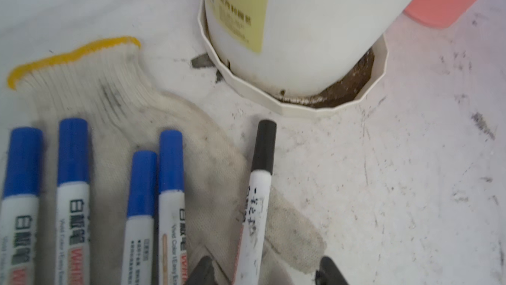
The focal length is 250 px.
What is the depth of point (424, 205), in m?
0.190
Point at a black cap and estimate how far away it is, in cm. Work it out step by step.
Position in the image: (264, 151)
Endpoints: (262, 169), (267, 119)
Apparent size = √((267 - 262)² + (169 - 119)²) = 50 px
True size ≈ 3.3 cm
Distance = focal length · true size / apparent size = 250 · 3.3 / 50 = 16.5 cm
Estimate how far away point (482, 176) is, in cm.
21.4
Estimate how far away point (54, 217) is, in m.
0.133
